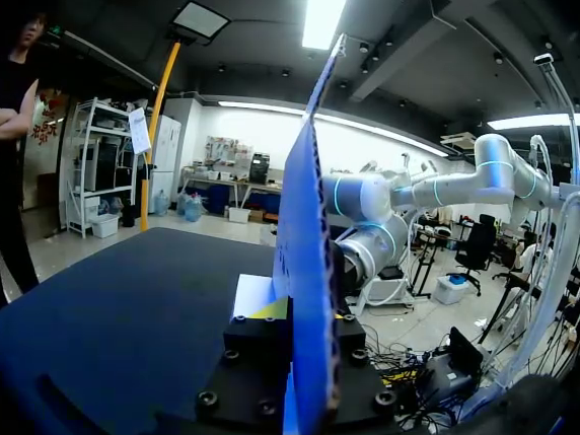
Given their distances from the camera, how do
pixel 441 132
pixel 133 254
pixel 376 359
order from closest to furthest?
pixel 133 254 < pixel 376 359 < pixel 441 132

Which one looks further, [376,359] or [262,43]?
[262,43]

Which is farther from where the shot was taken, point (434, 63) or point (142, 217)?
point (434, 63)

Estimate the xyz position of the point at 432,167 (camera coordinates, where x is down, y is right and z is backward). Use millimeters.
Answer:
(-355, 1001, -1241)

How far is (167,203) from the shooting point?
3.817 meters

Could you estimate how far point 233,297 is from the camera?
1.348ft

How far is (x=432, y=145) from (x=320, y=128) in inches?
119.63

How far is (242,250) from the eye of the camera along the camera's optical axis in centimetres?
67.8

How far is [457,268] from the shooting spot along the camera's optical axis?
3.114m

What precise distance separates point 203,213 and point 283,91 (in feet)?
10.456

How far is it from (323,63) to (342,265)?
4.309m

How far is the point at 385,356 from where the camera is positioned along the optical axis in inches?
43.36

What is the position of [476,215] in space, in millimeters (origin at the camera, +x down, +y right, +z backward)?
(-80, 5547, -4608)

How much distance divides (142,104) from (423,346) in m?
4.881

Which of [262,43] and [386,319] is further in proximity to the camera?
[262,43]

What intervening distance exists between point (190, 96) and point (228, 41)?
1799 mm

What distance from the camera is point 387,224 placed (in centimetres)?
42.8

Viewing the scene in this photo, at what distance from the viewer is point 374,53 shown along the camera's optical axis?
7.947 feet

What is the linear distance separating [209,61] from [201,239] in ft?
15.630

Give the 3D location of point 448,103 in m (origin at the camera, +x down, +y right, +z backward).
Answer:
(-2.489, 3.413, -3.197)

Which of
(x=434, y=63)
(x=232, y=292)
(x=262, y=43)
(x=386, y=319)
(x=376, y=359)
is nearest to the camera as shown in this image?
(x=232, y=292)

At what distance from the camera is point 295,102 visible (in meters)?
4.226

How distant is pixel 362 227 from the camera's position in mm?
427
